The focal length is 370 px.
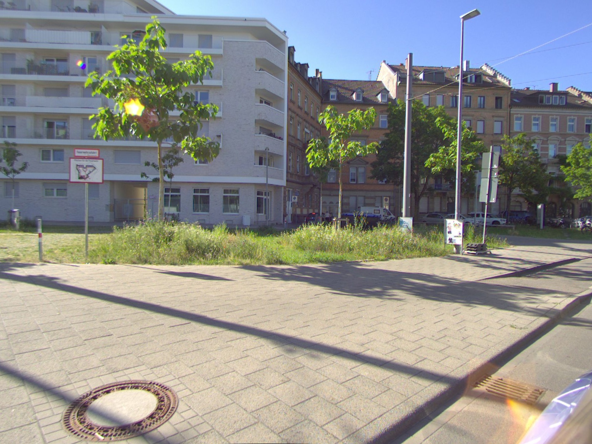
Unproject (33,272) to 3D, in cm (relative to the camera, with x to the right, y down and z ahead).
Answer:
(-503, 93, 671)

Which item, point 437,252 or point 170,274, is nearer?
point 170,274

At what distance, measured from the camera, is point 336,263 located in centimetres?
965

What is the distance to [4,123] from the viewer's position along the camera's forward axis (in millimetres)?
31728

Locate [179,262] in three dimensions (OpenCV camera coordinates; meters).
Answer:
(-2.83, 0.94, 8.72)

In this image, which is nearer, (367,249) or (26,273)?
(26,273)

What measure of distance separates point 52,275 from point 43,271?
0.54 meters

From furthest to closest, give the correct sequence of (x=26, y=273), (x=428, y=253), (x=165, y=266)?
(x=428, y=253) > (x=165, y=266) > (x=26, y=273)

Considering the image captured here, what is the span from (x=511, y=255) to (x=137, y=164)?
29929 millimetres

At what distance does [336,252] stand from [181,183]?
25496 millimetres

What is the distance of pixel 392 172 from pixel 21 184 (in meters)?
34.2

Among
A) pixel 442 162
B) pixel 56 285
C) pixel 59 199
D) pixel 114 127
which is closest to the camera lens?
pixel 56 285

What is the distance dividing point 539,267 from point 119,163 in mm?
32120

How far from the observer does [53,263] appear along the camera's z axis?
25.0 feet

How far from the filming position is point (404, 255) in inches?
466

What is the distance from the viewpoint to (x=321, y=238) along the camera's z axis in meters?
12.8

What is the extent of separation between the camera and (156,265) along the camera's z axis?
822 cm

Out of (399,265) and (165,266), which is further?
(399,265)

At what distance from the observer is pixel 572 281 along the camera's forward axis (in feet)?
31.2

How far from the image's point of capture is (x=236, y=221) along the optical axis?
34.3 metres

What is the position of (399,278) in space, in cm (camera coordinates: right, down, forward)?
(222, 117, 812)

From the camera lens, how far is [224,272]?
758 centimetres

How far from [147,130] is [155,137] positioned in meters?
0.27
